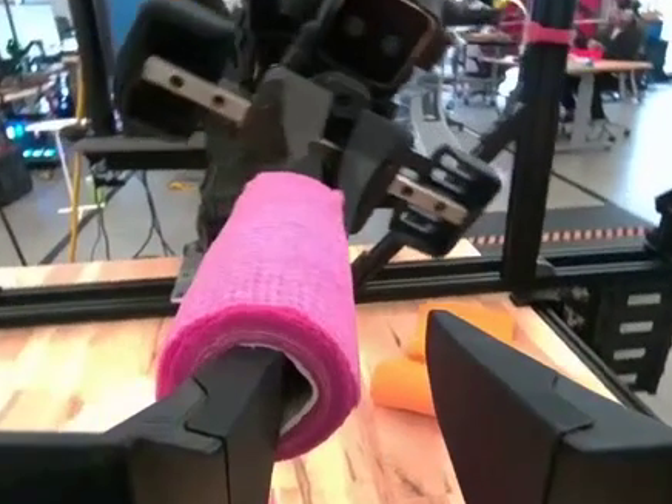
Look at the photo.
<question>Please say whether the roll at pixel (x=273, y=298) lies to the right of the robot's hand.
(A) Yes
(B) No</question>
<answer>(B)</answer>
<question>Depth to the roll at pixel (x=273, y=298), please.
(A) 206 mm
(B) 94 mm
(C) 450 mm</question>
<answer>(B)</answer>
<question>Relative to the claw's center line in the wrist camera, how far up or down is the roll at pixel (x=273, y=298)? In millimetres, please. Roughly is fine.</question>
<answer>Up: 15 mm.</answer>
